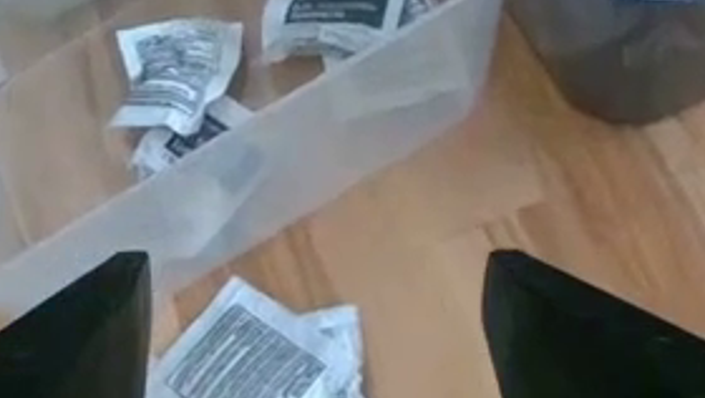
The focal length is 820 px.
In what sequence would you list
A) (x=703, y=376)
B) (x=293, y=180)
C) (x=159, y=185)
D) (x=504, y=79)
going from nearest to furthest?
(x=703, y=376), (x=159, y=185), (x=293, y=180), (x=504, y=79)

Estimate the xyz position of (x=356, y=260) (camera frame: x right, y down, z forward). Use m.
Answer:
(0.000, 0.020, 0.275)

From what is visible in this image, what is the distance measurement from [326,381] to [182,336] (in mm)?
52

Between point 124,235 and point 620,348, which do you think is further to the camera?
point 124,235

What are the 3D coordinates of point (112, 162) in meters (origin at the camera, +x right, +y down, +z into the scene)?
(-0.092, -0.014, 0.302)

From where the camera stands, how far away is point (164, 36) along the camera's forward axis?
0.992ft

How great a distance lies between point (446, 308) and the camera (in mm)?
264

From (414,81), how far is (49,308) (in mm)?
173

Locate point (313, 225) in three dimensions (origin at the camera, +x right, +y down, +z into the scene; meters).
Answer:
(-0.014, 0.009, 0.281)

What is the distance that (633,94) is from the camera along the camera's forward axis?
0.257 meters

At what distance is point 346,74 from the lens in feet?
0.699

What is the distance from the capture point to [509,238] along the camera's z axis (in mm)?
269

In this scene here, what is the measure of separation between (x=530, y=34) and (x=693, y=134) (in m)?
0.060

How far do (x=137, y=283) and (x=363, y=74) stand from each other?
0.136 meters

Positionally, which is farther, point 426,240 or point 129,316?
point 426,240

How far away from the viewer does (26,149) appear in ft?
1.022

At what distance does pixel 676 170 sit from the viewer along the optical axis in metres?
0.269

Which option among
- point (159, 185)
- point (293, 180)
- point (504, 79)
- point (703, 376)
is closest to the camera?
point (703, 376)

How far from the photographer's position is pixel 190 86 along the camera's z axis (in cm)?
28.9

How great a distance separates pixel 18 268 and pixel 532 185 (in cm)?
16.2

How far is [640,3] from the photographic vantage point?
0.208 meters

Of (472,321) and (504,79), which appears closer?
(472,321)

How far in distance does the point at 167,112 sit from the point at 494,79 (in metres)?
0.116
